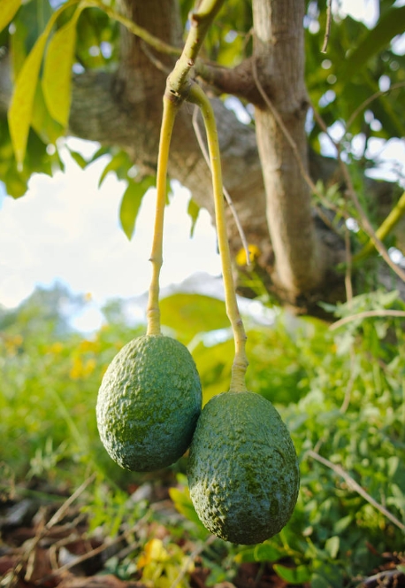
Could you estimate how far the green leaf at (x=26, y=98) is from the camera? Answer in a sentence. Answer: In this image, the depth of the green leaf at (x=26, y=98) is roughly 65.3cm.
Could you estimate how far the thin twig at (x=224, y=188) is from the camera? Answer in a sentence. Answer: In this image, the depth of the thin twig at (x=224, y=188) is roughly 45.8cm.
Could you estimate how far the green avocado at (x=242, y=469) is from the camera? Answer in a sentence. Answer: In this image, the depth of the green avocado at (x=242, y=469) is roughly 37.1cm.
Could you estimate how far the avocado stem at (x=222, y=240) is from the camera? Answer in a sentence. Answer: In this image, the depth of the avocado stem at (x=222, y=240) is roughly 40.8cm.
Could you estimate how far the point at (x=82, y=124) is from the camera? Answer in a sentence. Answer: In this image, the depth of the point at (x=82, y=124) is roughly 82.9cm.
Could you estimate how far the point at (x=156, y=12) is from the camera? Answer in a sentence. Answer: In this image, the depth of the point at (x=156, y=12) is roughly 69.2cm.
